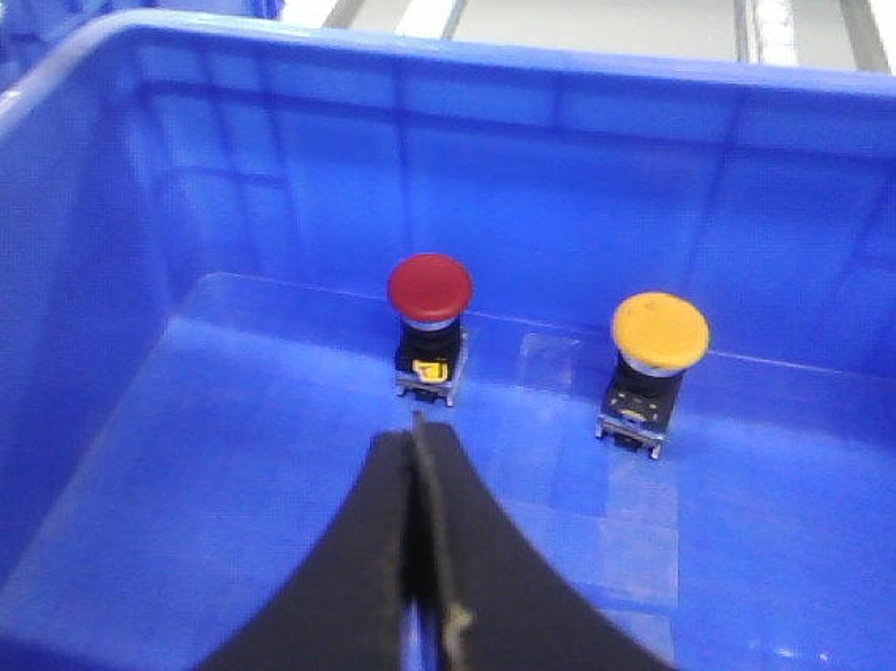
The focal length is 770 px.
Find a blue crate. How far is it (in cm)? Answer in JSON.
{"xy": [149, 251], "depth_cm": 37.5}
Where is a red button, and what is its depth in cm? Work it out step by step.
Pixel: (430, 284)
Endpoints: (387, 288), (471, 288)
Span in pixels = 471 - 387 = 84 px
Physical span: about 3.5 cm
Distance = focal length * physical span / span in pixels = 770 * 3.5 / 84 = 32.1 cm
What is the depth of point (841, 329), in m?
0.337
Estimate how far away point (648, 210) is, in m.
0.318
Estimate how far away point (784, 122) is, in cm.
27.6
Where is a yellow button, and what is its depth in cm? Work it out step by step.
Pixel: (659, 330)
Endpoints: (612, 330), (708, 330)
Span in pixels = 708 - 612 = 96 px
Physical span: about 3.6 cm
Distance = focal length * physical span / span in pixels = 770 * 3.6 / 96 = 28.9 cm
